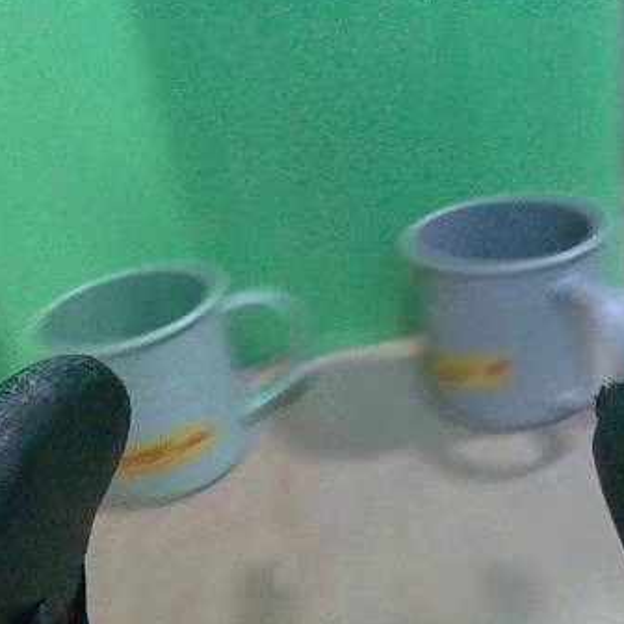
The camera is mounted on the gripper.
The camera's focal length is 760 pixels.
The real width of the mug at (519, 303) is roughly 7.8 centimetres.
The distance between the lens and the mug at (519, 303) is 30.1 centimetres.
